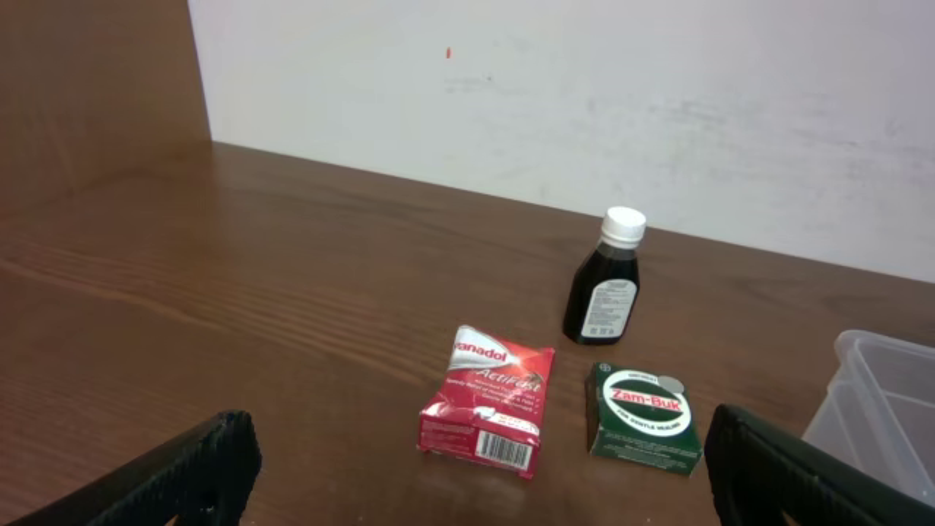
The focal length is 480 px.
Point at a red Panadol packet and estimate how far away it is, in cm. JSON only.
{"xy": [487, 402], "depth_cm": 27.4}
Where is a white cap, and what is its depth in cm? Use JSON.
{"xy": [624, 225], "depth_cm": 33.3}
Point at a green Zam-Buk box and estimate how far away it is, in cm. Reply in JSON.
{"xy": [645, 417], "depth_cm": 29.2}
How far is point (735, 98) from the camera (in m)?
0.503
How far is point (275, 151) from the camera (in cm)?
68.7
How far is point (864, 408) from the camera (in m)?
0.218
